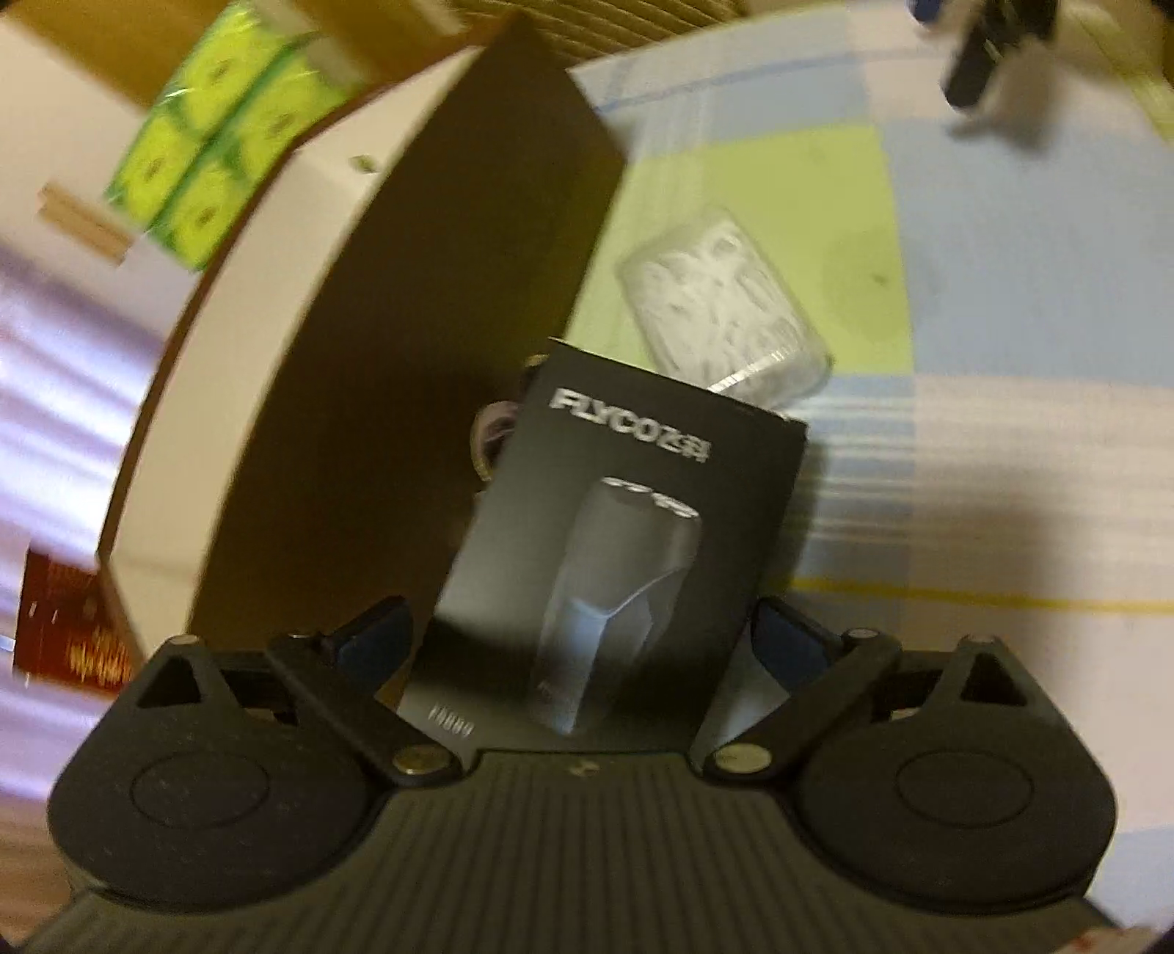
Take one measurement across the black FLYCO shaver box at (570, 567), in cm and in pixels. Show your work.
True size ≈ 7.5 cm
Endpoints: (471, 527), (737, 636)
Size in pixels = sqrt((737 - 471)^2 + (636 - 527)^2) = 287 px
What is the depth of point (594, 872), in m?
0.043
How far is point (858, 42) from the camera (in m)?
0.225
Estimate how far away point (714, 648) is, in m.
0.130
